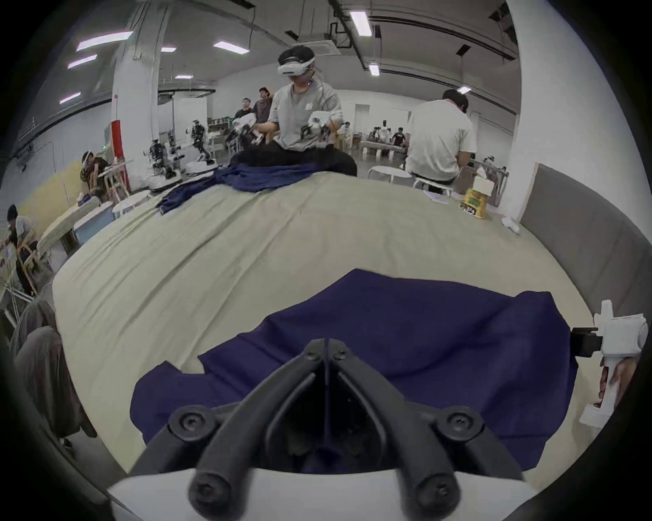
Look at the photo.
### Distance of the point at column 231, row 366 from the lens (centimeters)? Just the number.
16.9

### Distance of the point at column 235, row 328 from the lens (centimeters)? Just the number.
21.9

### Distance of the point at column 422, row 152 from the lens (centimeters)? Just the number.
102.9

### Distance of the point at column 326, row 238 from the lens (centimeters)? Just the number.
39.2

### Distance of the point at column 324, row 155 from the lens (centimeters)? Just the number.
98.2

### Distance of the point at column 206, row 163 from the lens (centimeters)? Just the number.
292.7

